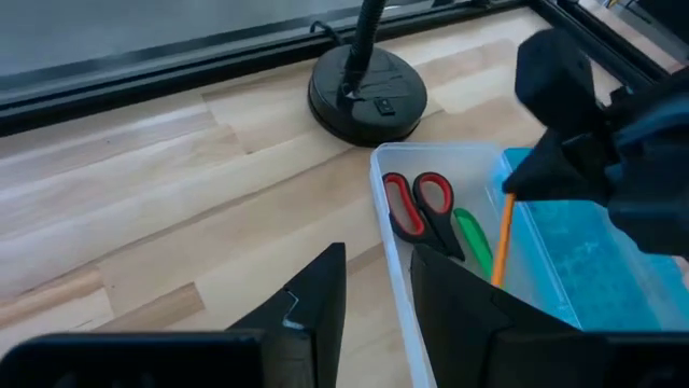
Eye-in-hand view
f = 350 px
depth reading for the point at [378, 220] (centimetres): 31.5
real distance the point at [465, 341] to the point at [370, 354] (centimetres): 20.9
Euclidean the point at [129, 243]–the point at [437, 209] (centimetres): 25.5
the point at [179, 60] depth from viewpoint (centimetres): 34.5
which farther the point at [129, 243] vs the point at [478, 226]: point at [478, 226]
distance camera to the point at [370, 354] (centimetres): 25.8
the point at [478, 226] / the point at [179, 60] distance (centimetres): 33.0
distance from camera to the point at [437, 209] (centimetres): 32.1
